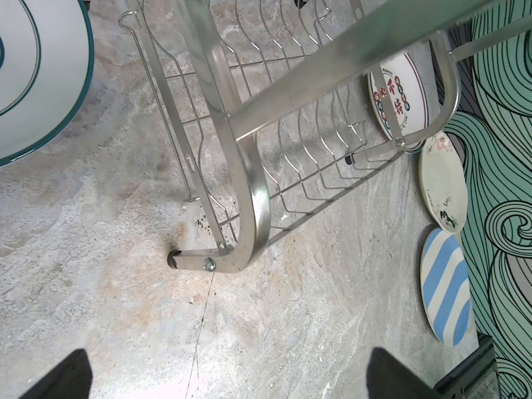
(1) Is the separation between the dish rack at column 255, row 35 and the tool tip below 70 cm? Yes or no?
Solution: Yes.
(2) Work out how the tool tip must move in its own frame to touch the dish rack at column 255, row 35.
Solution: Right 3.8 cm, up 9.5 cm, forward 34.8 cm.
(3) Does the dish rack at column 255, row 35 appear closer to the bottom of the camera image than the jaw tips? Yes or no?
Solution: No.
